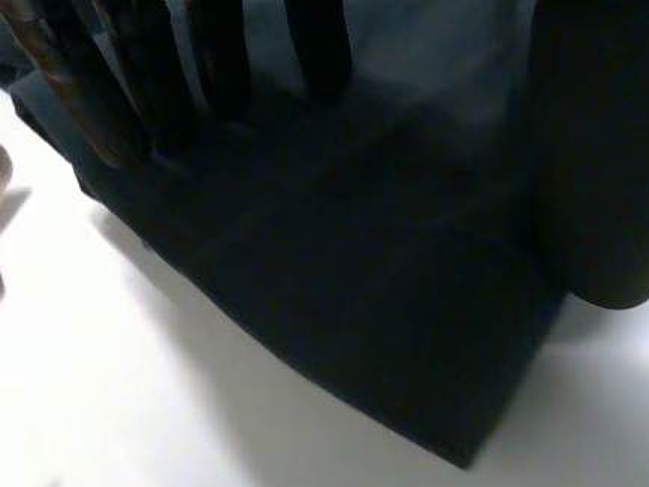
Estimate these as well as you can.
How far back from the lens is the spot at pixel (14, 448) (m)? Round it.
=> 0.18 meters
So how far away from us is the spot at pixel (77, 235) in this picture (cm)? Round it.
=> 24 centimeters
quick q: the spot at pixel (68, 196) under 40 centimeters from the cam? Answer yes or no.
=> Yes
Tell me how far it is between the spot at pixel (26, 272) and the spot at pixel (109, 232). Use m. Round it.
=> 0.04 meters
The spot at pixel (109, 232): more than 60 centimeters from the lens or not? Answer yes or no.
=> No
